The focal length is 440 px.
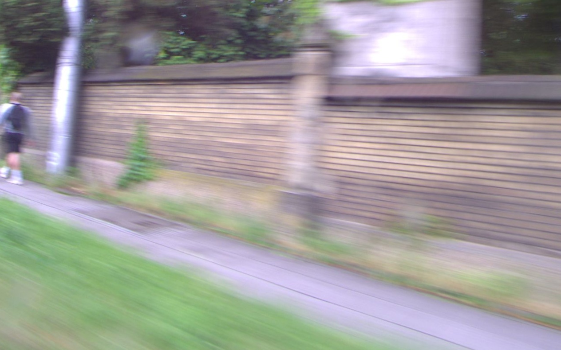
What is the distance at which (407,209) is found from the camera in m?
5.49

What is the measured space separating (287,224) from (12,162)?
19.9 ft

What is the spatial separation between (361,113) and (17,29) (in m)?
7.57

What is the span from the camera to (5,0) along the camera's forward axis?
8.32m

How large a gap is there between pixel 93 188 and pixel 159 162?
1.64 meters

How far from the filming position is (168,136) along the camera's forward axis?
784cm

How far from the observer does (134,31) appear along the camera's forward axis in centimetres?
860

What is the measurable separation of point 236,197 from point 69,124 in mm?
4512

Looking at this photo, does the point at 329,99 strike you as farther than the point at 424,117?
Yes

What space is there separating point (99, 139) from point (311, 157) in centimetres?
513

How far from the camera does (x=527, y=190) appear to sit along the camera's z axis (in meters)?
4.81

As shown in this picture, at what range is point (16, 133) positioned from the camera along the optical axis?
8.50 metres

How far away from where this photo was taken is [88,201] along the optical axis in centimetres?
772

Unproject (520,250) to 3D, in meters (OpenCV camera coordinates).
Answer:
(2.58, 0.77, 4.82)

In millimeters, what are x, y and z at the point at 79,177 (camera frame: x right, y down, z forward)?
(-4169, 51, 8984)

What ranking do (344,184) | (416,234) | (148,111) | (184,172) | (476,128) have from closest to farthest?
(476,128) < (416,234) < (344,184) < (184,172) < (148,111)

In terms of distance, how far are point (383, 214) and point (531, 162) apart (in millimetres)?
1754

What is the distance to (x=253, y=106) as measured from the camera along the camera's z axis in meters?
6.80

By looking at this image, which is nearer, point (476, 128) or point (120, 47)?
point (476, 128)

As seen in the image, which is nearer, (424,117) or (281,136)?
(424,117)

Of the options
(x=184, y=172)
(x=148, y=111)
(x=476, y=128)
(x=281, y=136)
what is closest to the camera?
(x=476, y=128)

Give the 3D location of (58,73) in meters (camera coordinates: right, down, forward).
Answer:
(-4.67, -2.06, 9.00)

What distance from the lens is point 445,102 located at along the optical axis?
205 inches
